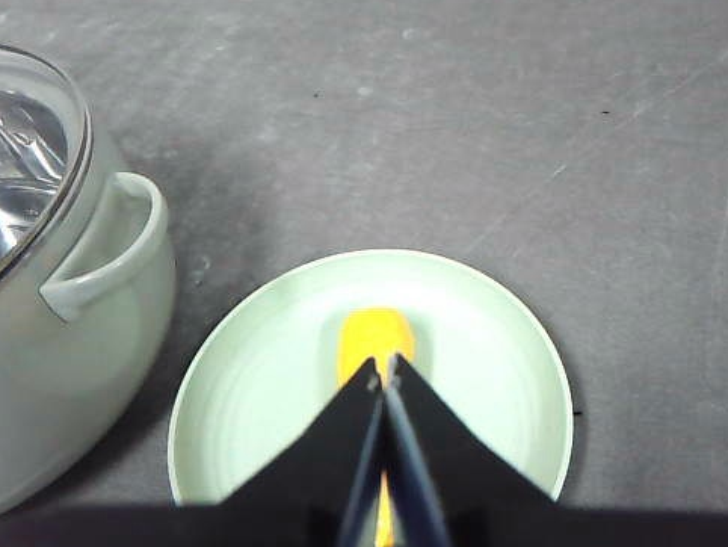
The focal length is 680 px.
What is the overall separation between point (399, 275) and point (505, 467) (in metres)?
0.310

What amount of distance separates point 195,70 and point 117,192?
296mm

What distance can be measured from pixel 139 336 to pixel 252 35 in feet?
1.185

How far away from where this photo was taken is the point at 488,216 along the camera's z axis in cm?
44.0

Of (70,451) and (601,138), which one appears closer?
(70,451)

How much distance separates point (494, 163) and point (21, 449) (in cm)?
32.7

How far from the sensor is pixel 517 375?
358 mm

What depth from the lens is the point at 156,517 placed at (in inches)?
2.29

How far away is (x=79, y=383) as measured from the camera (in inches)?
12.77

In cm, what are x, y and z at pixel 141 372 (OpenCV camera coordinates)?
(-11.6, 5.1, 36.2)

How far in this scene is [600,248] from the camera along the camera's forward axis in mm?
412

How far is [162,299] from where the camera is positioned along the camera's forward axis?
1.190ft

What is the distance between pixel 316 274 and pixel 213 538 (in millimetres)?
347

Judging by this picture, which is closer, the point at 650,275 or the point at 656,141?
the point at 650,275

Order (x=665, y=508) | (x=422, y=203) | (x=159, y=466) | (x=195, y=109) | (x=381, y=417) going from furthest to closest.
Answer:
(x=195, y=109) > (x=422, y=203) > (x=159, y=466) > (x=665, y=508) > (x=381, y=417)

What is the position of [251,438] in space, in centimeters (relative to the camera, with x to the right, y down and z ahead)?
(-5.8, 8.6, 36.2)

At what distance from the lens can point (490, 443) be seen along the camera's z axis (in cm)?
34.3

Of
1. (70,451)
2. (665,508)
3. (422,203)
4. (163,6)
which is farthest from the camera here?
(163,6)

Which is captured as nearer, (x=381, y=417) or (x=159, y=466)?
(x=381, y=417)

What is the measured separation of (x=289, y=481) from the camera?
0.085m

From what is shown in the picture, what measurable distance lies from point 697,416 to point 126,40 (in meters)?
0.566

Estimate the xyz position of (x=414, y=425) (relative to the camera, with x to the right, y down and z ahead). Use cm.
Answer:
(0.7, 2.2, 10.1)

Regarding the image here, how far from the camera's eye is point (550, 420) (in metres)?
0.333
